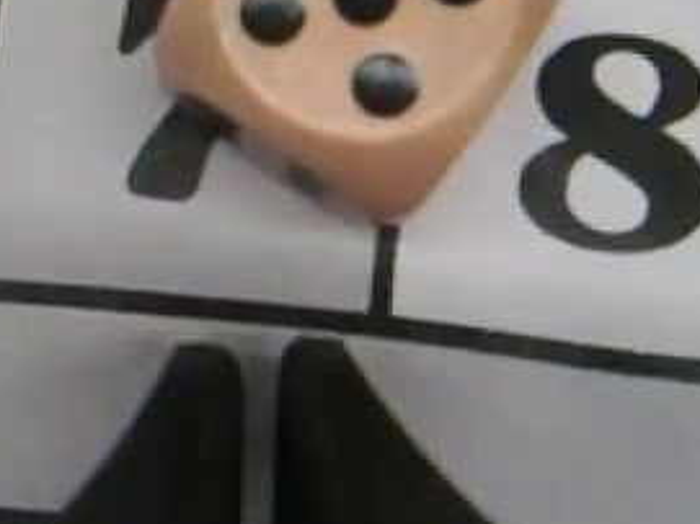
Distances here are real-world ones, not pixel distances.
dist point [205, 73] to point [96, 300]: 34 millimetres
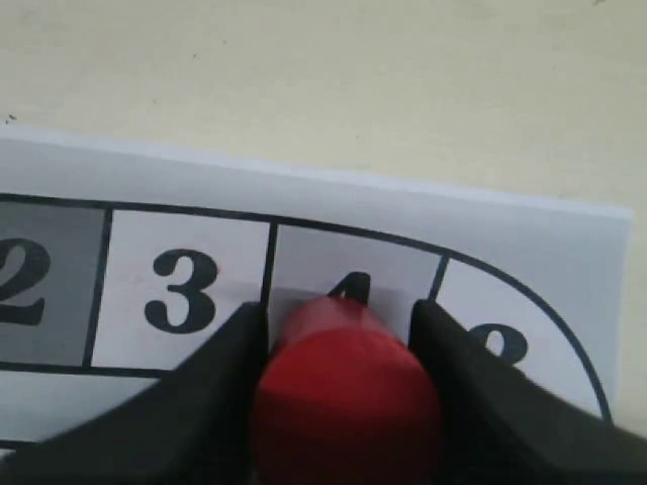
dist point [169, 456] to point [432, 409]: 45 millimetres
